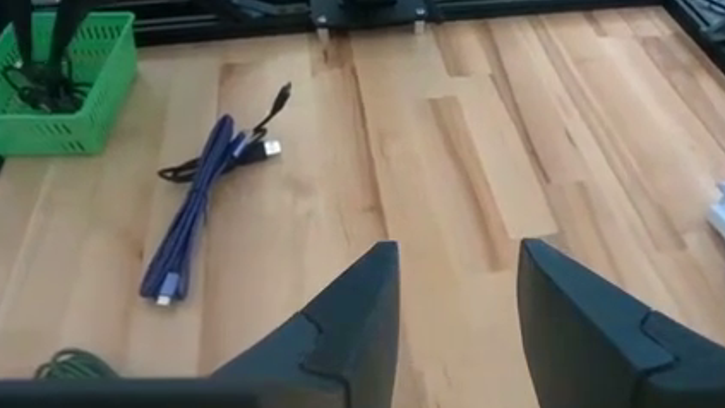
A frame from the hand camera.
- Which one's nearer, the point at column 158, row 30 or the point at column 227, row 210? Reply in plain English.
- Going with the point at column 227, row 210.
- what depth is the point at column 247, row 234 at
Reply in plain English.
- I'd estimate 44.4 centimetres.
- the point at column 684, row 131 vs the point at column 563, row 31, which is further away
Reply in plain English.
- The point at column 563, row 31 sits farther back.
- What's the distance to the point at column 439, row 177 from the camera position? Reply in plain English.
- 47.4 centimetres or so.
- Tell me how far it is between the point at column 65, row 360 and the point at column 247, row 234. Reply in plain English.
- Roughly 14.3 centimetres in a straight line.
